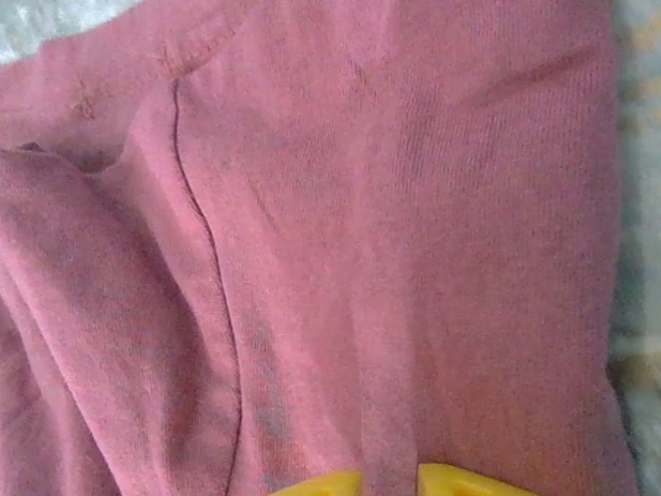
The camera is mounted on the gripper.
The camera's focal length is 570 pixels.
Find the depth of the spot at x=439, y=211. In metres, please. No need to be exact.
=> About 0.09 meters.
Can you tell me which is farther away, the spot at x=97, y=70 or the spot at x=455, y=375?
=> The spot at x=97, y=70.
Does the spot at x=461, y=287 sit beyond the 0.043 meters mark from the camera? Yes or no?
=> Yes.
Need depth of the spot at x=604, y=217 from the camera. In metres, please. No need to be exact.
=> About 0.07 meters.
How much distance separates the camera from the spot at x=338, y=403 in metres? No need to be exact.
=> About 0.11 meters.
